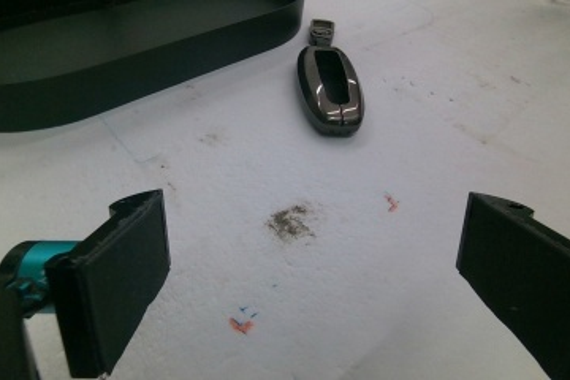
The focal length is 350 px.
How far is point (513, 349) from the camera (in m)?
0.140
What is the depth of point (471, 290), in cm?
15.5
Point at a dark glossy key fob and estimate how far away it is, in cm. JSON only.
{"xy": [333, 103], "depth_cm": 21.1}
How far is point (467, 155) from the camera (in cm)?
21.4
